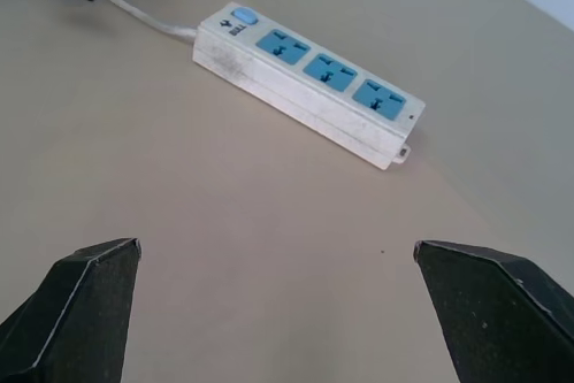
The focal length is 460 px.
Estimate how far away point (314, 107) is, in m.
0.326
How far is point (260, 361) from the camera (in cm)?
22.7
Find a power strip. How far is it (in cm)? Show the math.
Pixel: (342, 100)
Edges: (202, 24), (406, 137)
Apparent span = √((406 − 202)² + (137 − 24)²) = 233 px
Real span ≈ 16.8 cm
Depth = focal length × real span ÷ apparent span = 460 × 16.8 ÷ 233 = 33.2 cm
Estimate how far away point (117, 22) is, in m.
0.368
